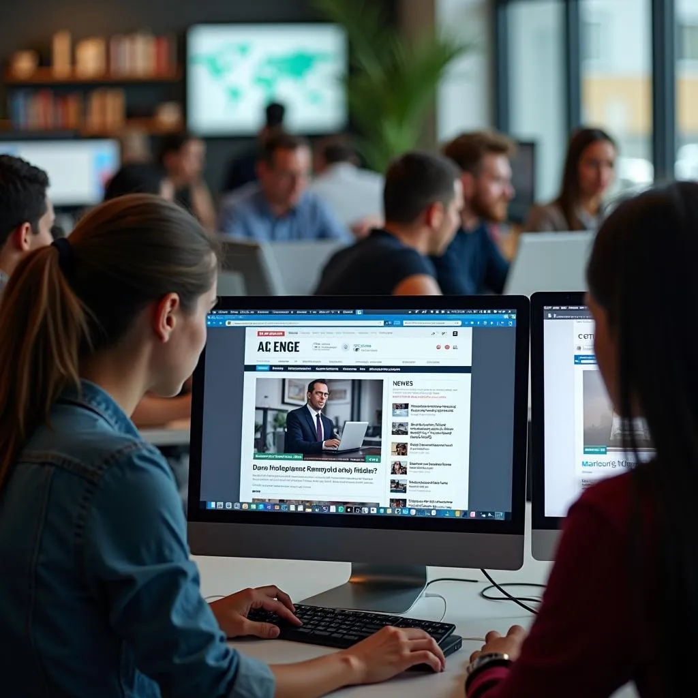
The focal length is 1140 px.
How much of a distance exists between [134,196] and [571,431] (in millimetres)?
662

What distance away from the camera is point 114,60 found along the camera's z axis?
8.41m

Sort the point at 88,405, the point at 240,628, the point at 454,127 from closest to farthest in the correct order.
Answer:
the point at 88,405 < the point at 240,628 < the point at 454,127

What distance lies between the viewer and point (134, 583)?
1104mm

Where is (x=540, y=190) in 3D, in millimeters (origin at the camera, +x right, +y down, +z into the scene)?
(1221, -1012, 7258)

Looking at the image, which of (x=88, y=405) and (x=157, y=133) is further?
(x=157, y=133)

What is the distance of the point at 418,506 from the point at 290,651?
26cm

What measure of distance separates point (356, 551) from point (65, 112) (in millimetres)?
7566

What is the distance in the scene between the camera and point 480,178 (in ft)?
14.2

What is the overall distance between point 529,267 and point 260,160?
2.23 meters

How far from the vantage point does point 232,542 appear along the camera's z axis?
159cm

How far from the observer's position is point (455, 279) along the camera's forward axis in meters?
3.82

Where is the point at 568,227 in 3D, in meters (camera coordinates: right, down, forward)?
(0.82, -0.46, 4.25)

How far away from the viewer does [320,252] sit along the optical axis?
3.81 meters

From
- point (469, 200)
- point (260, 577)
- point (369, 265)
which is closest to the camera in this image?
point (260, 577)

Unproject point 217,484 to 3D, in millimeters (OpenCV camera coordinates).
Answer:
(-186, 191, 1604)

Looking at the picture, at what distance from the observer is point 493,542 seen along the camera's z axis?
151 cm

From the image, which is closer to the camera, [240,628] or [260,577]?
[240,628]

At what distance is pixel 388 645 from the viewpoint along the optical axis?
4.49 ft

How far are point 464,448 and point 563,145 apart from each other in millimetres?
6005

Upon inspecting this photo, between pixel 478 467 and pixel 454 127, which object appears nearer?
pixel 478 467

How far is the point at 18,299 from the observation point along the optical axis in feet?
4.00

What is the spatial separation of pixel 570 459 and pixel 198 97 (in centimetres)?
741
